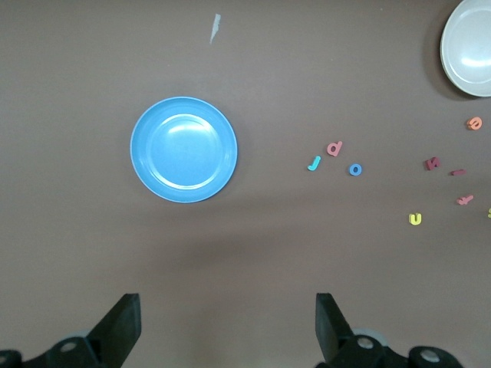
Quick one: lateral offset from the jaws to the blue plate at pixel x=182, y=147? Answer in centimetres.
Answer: 11.5 centimetres left
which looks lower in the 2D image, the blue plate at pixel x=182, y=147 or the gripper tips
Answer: the gripper tips
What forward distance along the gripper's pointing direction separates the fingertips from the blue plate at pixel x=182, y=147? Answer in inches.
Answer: around 16.5 inches
